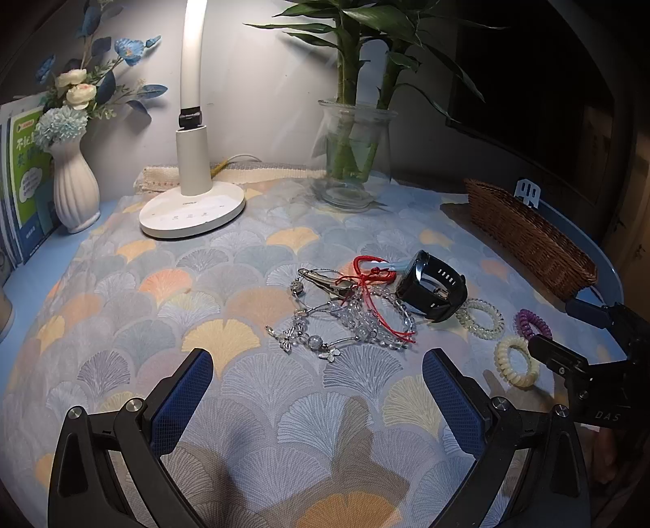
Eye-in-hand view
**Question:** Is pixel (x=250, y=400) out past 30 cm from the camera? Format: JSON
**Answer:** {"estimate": false}

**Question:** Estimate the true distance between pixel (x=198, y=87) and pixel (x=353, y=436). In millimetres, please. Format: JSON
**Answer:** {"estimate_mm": 415}

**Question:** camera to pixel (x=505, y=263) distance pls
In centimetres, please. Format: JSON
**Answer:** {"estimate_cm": 29.5}

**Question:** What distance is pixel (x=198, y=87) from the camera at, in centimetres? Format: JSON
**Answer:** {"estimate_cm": 23.8}

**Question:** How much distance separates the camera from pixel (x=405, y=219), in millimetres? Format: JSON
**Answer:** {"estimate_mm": 357}

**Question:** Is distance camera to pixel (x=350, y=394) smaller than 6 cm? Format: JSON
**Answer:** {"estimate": false}

